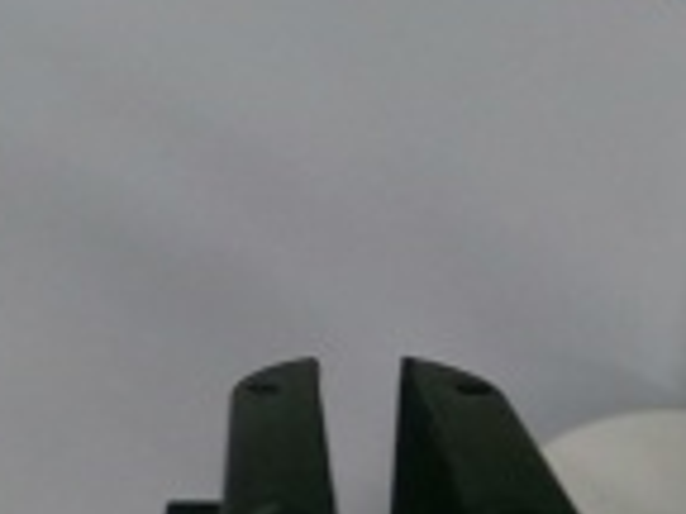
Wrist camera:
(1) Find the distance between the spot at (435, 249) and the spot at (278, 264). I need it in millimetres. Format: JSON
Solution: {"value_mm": 34}
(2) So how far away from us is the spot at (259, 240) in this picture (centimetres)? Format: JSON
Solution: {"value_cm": 21.5}
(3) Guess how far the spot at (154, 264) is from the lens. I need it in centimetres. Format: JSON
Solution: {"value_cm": 20.7}
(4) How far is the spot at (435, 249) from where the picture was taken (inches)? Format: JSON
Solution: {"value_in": 8.8}
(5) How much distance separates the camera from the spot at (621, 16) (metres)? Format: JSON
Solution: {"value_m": 0.263}
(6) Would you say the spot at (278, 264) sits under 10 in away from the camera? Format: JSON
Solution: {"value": true}
